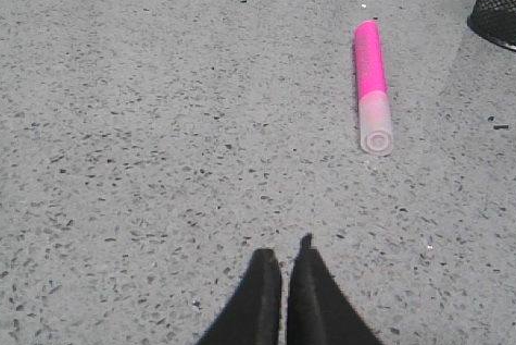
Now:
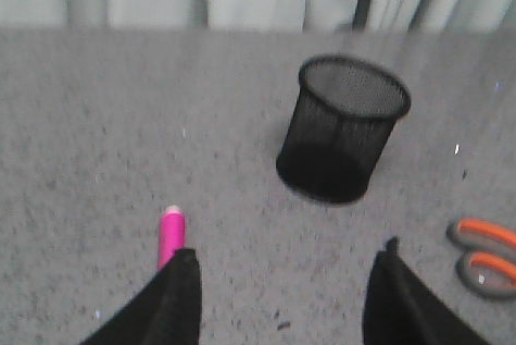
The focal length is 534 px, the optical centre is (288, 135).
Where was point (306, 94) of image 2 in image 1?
out of view
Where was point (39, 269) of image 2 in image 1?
[237, 47]
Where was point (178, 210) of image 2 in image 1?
[374, 23]
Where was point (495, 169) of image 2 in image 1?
out of view
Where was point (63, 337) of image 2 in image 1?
[265, 92]
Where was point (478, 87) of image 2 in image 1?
out of view
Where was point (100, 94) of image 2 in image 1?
out of view
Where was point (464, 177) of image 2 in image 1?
out of view
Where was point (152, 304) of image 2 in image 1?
on the gripper
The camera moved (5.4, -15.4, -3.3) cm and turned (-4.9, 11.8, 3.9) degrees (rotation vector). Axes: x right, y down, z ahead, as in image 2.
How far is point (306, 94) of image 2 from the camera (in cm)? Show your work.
In image 1: out of view, so can't triangulate
Estimated depth ≈ 38.9 cm
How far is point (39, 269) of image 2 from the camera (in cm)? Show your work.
In image 1: (237, 47)
Lens distortion: small
With the camera's turn undone = (237, 47) rotated by (4.9, -11.8, -3.9) degrees = (112, 2)
Shift in y = 2 - 269 = -267 px
Pixels from centre = 2 - 135 = -133 px
Depth = (focal length * move down - pixels from centre * move ahead) / shift = (534 * (-15.4) - (-133) * (-3.3)) / (-267) = (-8223.6 - 438.9) / (-267) = -8662.5 / (-267) = 32.4 cm
